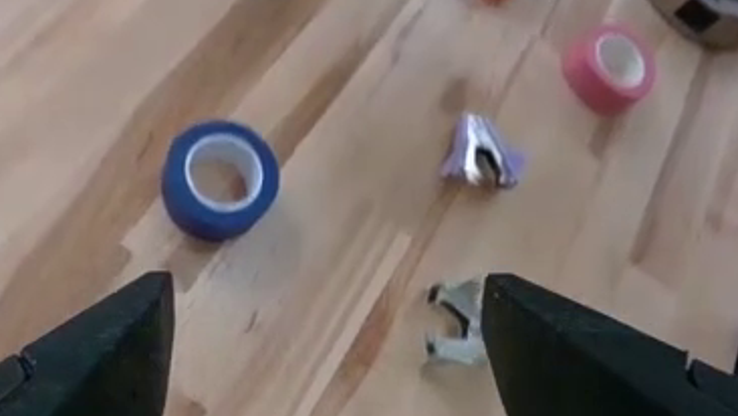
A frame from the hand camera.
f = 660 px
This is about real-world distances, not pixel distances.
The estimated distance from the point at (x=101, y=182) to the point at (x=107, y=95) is 0.053 meters.
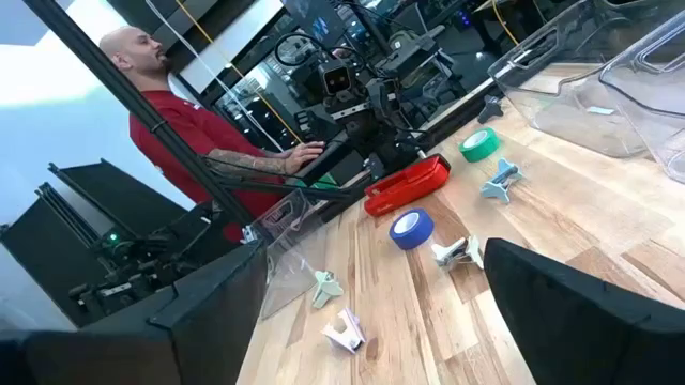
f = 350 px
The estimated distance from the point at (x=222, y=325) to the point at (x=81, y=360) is 0.037 meters.
